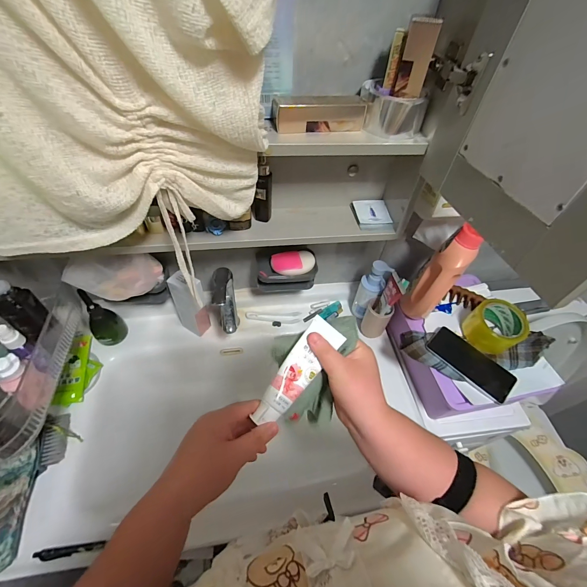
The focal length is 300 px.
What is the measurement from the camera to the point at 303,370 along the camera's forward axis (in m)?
0.330

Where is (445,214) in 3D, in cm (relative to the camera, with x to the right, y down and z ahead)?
(26.9, -14.0, 53.2)

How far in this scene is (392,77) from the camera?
411mm

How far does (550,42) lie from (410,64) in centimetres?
16.1

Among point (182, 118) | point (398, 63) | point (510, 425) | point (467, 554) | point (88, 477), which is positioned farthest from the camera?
point (510, 425)

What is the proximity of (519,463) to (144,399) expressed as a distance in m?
1.277

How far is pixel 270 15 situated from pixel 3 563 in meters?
0.773

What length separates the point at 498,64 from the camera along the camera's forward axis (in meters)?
0.316

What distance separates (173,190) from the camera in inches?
14.74

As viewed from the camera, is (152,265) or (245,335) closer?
(152,265)

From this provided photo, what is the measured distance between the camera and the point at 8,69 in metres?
0.263

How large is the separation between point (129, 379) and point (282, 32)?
73.8 centimetres

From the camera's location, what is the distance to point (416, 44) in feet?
1.230

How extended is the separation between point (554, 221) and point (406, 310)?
397mm

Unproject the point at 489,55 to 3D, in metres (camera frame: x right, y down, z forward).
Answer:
(0.211, -0.256, 0.323)

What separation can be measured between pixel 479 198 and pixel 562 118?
0.104 meters

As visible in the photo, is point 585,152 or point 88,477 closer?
point 585,152

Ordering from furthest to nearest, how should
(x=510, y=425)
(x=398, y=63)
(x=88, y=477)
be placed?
(x=510, y=425), (x=88, y=477), (x=398, y=63)

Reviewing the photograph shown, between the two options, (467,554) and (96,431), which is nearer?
(467,554)

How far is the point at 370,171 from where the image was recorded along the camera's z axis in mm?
552

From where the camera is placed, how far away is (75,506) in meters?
0.537

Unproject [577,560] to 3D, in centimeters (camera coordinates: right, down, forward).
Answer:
(21.2, 20.0, 22.5)

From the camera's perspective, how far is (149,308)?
737mm
